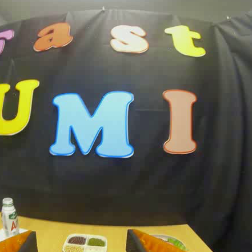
farther item, the small bottle at (9,217) vs pixel (96,104) = pixel (96,104)
depth to pixel (20,166) (cm) = 75.6
depth reading for pixel (108,84) (cm) = 82.0
camera-to-pixel (59,246) distance (cm) = 52.5
Euclidean distance the small bottle at (9,217) to pixel (12,216) (cm) = 1.5
pixel (7,107) depth (from camera) (cm) = 78.7
real distance pixel (20,166) to pixel (7,107) (cm) = 34.5
